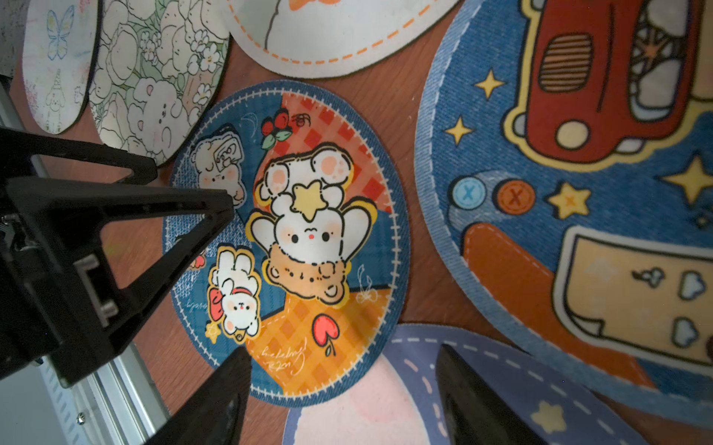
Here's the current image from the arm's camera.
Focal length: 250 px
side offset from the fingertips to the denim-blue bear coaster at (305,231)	0.9 inches to the left
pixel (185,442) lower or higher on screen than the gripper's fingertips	lower
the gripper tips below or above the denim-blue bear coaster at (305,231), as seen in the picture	below
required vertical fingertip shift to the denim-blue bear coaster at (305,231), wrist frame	0.9 inches up
